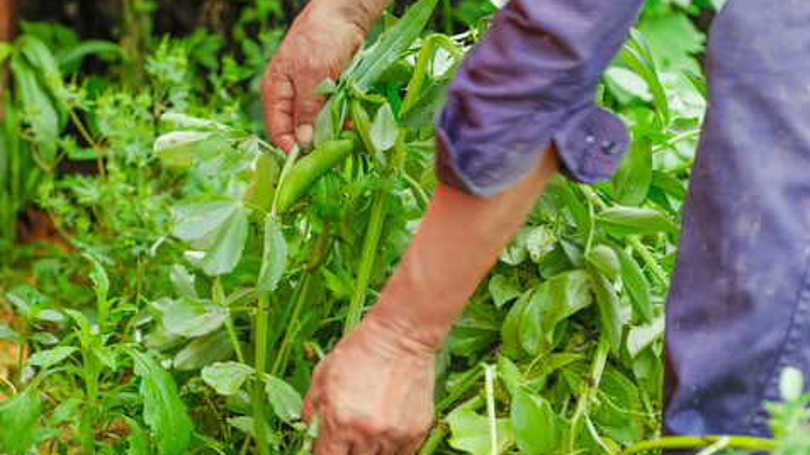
The breadth of the green bean pod at (311, 172) is about 0.02 m.
The camera is separated from the green bean pod at (311, 172) by 1.21 m.
The green leaf at (162, 408) lies at roughly 1.23 m from the camera.
The plant stem at (258, 406) has a depth from the camera of 1.25 m.
